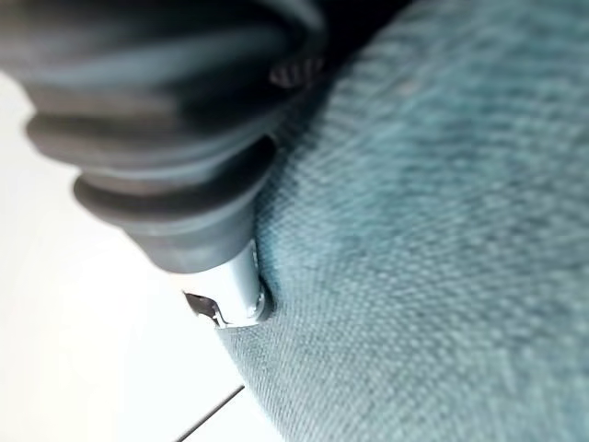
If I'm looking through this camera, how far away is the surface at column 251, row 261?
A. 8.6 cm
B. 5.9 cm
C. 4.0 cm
A
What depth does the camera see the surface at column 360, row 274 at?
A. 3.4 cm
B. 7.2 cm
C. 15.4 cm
B
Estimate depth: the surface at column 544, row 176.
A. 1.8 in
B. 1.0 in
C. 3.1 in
A
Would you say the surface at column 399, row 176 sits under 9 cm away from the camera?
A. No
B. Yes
B
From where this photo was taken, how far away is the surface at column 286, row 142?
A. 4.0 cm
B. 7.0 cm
B
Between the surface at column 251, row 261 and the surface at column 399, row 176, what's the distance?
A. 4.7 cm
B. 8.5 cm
A
